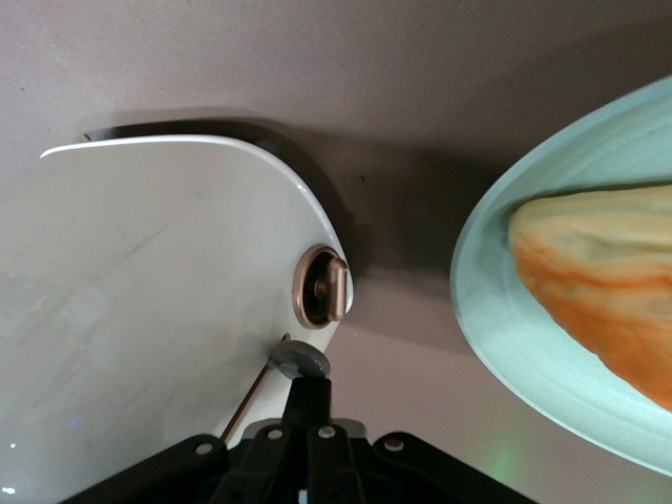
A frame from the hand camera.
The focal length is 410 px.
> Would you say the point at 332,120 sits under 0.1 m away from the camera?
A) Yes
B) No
B
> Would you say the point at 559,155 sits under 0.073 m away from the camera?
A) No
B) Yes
A
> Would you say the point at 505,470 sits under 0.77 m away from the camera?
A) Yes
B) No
A
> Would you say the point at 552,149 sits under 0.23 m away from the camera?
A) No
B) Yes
B
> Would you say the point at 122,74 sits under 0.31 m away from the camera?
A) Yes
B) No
A
